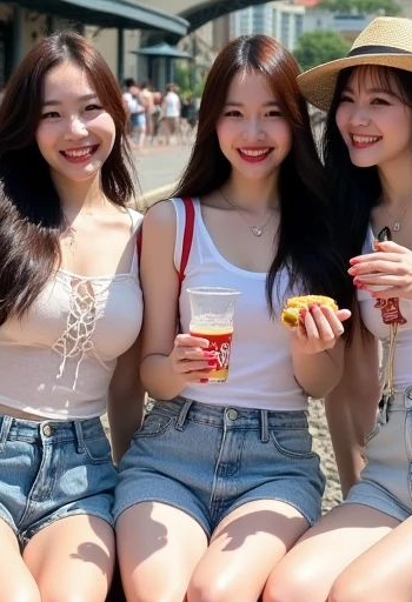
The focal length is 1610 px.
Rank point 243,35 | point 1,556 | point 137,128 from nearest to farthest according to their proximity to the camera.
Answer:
point 1,556, point 243,35, point 137,128

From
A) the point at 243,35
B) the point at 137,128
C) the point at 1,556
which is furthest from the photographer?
the point at 137,128

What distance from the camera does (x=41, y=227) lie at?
3.82 m

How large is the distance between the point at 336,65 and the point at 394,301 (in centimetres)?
63

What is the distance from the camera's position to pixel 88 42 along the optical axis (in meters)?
4.04

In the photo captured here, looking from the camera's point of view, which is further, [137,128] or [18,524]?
[137,128]

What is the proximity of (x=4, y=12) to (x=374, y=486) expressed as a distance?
42838 millimetres

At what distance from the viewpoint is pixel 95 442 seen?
3752 mm

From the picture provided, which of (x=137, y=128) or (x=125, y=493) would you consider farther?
(x=137, y=128)

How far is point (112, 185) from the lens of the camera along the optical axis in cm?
407

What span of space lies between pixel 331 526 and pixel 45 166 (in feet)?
3.85

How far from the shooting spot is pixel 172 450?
12.1 ft

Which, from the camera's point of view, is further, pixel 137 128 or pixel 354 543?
pixel 137 128

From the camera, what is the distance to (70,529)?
349cm

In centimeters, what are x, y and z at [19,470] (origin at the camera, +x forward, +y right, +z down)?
(362, -41, 38)

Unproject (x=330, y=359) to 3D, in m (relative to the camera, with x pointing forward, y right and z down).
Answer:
(3.74, 0.29, 0.14)

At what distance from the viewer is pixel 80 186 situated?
3.97 m

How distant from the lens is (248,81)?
12.5ft

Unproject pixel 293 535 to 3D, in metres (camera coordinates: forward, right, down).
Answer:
(3.55, 0.19, 0.51)

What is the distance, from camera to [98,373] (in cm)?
378

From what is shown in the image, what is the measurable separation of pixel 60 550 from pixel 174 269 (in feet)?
2.48

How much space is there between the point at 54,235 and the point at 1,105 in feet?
1.40

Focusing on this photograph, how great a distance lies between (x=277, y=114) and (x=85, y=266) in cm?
58
